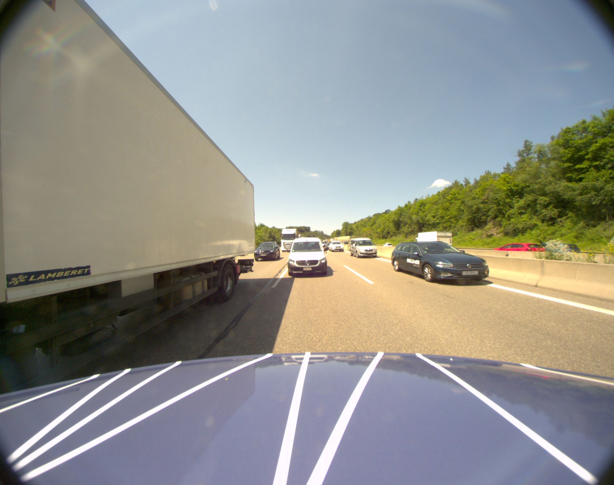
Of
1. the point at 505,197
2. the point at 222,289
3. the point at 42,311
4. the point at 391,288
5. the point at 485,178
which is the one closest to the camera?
the point at 42,311

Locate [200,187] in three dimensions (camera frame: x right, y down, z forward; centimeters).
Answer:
(-219, -116, 437)

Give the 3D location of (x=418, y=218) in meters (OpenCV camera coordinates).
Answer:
(34.71, -8.25, 68.06)

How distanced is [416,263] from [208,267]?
727 cm

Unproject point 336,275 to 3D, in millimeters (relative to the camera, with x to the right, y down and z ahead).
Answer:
(1412, 1478, 10581)

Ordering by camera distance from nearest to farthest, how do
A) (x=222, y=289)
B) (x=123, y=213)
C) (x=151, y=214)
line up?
(x=123, y=213)
(x=151, y=214)
(x=222, y=289)

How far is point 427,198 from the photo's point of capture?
73.9 m

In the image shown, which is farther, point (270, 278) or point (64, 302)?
point (270, 278)

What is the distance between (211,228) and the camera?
4.88 meters

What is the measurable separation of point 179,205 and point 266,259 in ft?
58.5

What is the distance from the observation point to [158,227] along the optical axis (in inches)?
123

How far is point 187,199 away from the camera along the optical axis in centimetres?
391

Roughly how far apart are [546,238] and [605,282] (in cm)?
3691

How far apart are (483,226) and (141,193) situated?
5882 centimetres

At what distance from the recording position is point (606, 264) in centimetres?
595

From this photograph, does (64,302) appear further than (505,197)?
No

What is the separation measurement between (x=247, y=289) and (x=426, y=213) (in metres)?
69.7

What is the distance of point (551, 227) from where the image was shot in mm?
30511

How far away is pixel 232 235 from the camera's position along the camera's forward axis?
6.19 meters

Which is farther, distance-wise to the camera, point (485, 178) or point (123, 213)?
point (485, 178)

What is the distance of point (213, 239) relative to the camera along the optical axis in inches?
194

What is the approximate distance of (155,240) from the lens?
305 centimetres

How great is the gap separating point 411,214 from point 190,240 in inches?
3200
